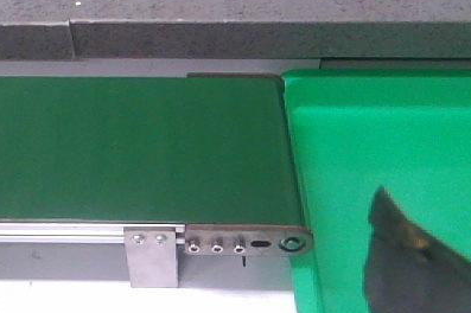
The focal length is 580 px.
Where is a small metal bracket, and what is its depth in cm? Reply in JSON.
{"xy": [151, 246], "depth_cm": 38.2}
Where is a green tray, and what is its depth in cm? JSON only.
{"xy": [452, 140], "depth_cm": 51.5}
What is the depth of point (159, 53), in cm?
52.6
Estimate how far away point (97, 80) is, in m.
0.48
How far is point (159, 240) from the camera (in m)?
0.38
